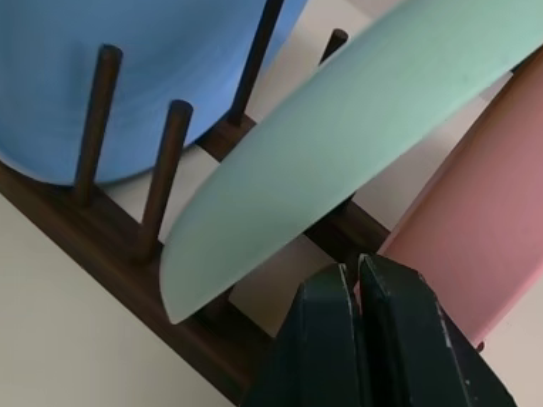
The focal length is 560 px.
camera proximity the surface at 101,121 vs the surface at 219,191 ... the surface at 219,191
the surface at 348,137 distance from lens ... 10.5 cm
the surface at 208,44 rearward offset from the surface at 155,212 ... 6.8 cm
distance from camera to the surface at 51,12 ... 19.8 cm
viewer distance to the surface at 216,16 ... 27.1 cm
